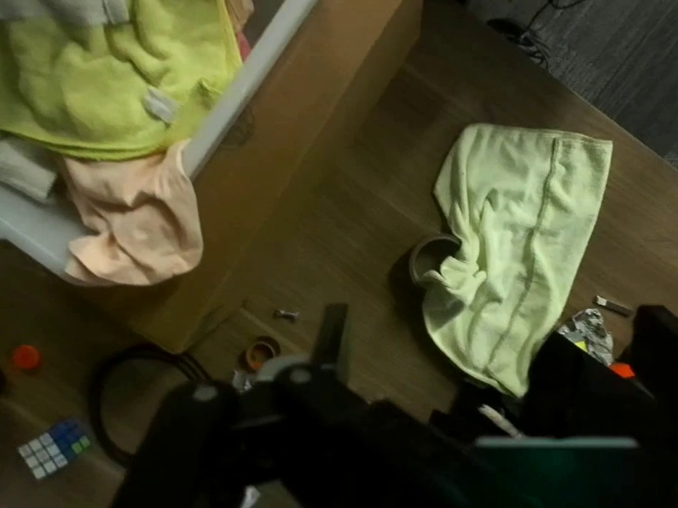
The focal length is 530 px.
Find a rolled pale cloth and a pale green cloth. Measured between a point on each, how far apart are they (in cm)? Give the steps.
Rolled pale cloth: at (14, 164), depth ≈ 45.2 cm
Pale green cloth: at (521, 240), depth ≈ 78.4 cm
Offset in the image plane ≈ 51.3 cm
Depth offset = 78.4 - 45.2 = 33.2 cm
Total distance = sqrt(offset in the image plane^2 + depth offset^2) = sqrt(51.3^2 + 33.2^2) = 61.1 cm
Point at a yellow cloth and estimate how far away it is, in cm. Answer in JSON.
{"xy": [94, 80], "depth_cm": 44.1}
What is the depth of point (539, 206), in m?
0.78
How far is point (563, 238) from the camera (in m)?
0.78
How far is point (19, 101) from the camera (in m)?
0.45
